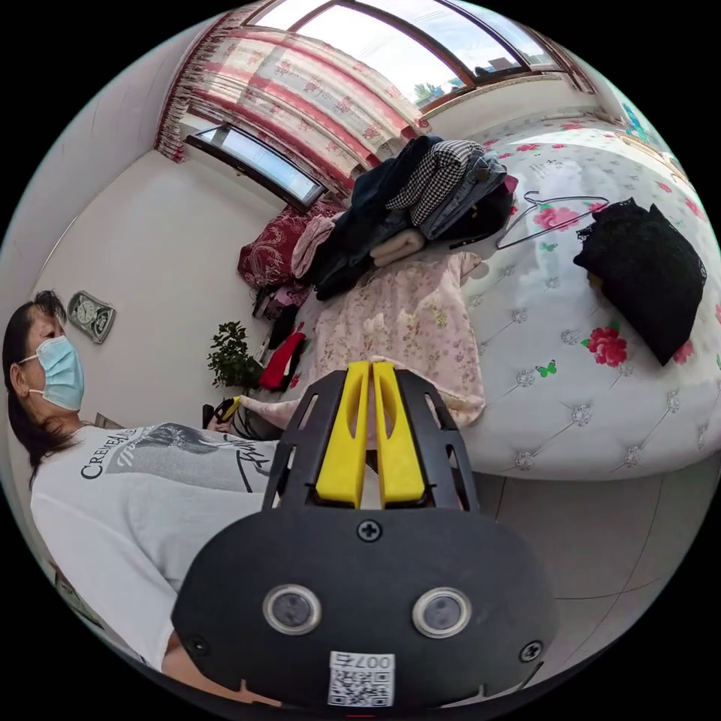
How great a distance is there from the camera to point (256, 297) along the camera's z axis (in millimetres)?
1626

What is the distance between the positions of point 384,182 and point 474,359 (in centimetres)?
57.4

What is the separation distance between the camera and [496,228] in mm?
476

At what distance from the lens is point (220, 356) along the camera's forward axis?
117.4 centimetres

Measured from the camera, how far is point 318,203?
5.091 ft

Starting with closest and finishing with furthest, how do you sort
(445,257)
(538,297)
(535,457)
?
1. (535,457)
2. (538,297)
3. (445,257)

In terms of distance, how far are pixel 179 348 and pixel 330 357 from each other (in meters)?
1.309

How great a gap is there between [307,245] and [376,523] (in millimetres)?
1040

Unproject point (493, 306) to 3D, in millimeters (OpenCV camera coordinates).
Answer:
(292, -137, 412)

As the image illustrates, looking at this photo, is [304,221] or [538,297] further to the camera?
[304,221]

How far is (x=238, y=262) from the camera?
153.8 centimetres

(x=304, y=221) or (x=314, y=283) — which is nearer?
(x=314, y=283)

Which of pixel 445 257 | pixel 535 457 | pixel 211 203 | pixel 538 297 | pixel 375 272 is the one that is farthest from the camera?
pixel 211 203

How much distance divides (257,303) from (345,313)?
1.051 m

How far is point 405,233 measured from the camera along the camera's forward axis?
662mm

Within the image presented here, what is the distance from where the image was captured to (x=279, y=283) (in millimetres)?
1465

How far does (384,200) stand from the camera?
0.545 m

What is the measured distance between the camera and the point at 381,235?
0.699 meters

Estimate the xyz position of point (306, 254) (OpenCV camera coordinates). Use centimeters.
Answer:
(-26.3, -52.7, 88.7)

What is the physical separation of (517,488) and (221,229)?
110.01 inches

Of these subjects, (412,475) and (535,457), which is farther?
(535,457)

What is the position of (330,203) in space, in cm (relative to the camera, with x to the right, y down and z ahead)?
(-30.1, -152.3, 160.8)

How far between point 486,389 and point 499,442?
101 millimetres
